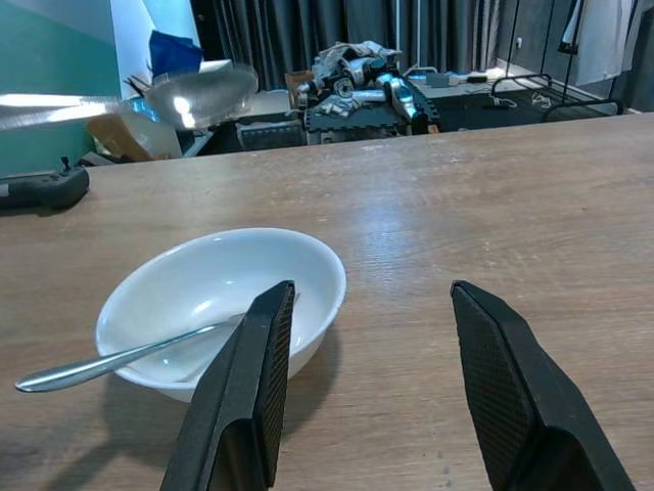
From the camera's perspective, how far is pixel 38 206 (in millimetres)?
535

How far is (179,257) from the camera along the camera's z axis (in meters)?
0.30

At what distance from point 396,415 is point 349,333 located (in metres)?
0.07

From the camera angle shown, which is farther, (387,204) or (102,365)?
(387,204)

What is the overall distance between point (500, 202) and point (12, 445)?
0.43m

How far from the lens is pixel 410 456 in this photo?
0.20m

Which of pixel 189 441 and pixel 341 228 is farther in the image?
pixel 341 228

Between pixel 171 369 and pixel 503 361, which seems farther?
pixel 171 369

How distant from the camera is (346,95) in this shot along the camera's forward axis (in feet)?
5.56

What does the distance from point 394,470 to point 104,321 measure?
7.18 inches

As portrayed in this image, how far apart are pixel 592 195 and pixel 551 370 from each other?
42.0 cm

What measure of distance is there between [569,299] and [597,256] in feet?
0.22

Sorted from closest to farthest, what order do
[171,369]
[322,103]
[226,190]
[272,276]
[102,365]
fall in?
[102,365]
[171,369]
[272,276]
[226,190]
[322,103]

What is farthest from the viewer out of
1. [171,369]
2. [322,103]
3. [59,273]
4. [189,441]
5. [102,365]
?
[322,103]

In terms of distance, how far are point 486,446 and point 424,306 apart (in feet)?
0.72

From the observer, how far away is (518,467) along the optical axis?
0.235 feet

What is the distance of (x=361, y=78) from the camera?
180.7 centimetres

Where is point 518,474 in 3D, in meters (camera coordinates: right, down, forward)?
(0.034, 0.041, 0.072)

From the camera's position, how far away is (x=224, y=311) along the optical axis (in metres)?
0.30

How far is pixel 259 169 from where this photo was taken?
57.2cm

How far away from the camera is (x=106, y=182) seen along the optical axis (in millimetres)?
590

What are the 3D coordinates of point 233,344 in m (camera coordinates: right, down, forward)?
(-0.018, 0.020, 0.080)

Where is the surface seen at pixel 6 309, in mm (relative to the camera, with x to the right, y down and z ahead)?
(-271, 58, 345)
